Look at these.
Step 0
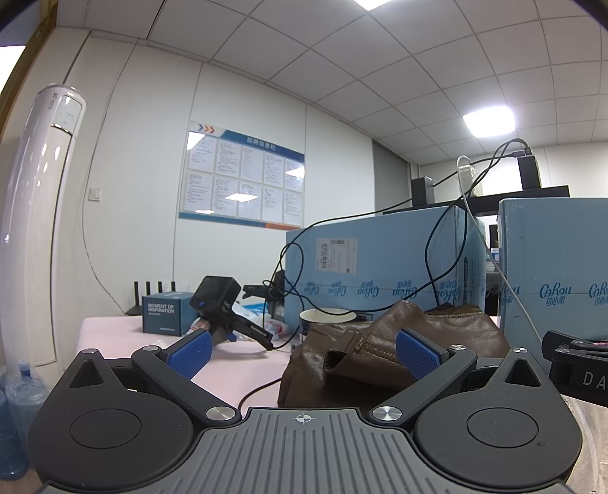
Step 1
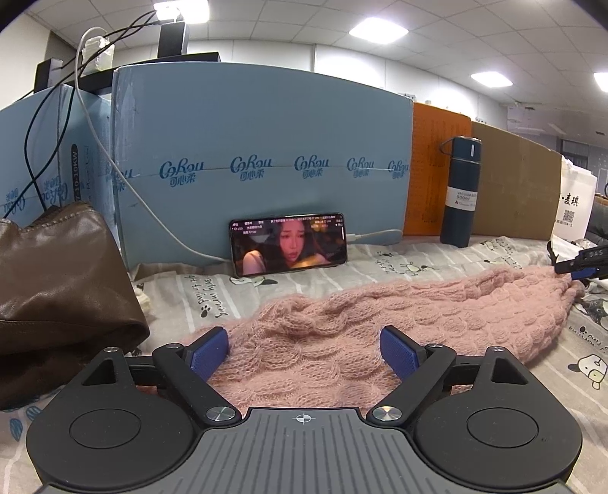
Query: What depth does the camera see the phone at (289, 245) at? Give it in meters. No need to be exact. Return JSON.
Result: {"result_m": 0.4}
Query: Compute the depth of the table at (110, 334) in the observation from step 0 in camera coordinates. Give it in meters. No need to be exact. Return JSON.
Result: {"result_m": 0.5}
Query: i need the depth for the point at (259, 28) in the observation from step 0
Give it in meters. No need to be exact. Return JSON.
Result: {"result_m": 1.5}
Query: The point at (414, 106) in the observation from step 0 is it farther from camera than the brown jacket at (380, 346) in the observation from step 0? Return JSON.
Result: {"result": true}
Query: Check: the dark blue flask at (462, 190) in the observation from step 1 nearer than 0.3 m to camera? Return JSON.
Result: {"result": false}
